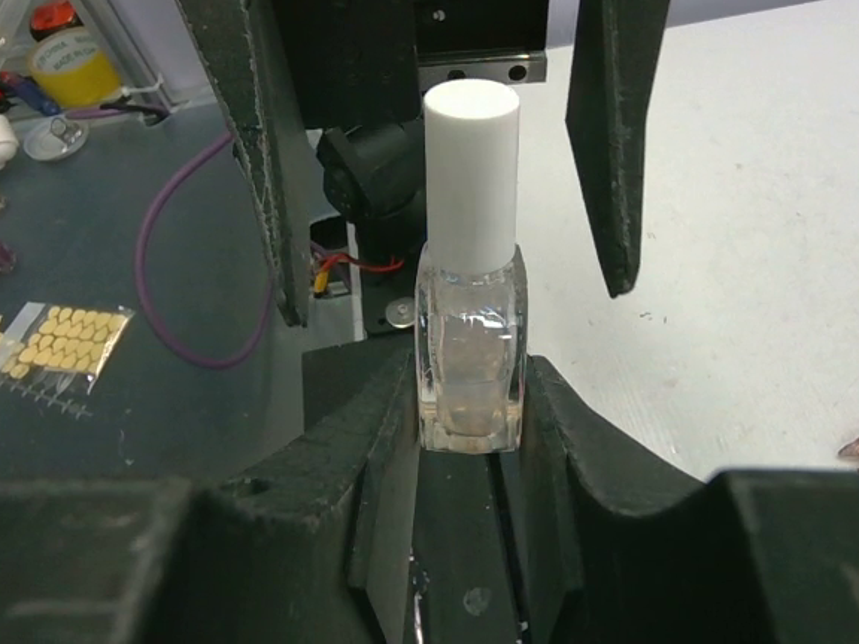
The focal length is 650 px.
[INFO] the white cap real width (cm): 1.5
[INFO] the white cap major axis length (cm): 3.2
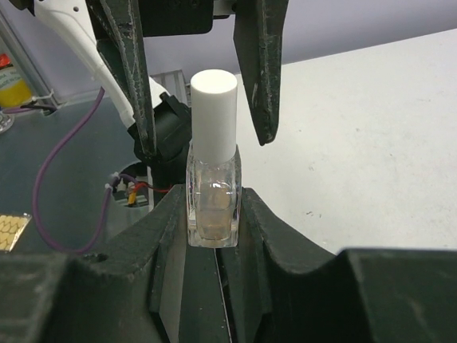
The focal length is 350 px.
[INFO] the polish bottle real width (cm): 1.9
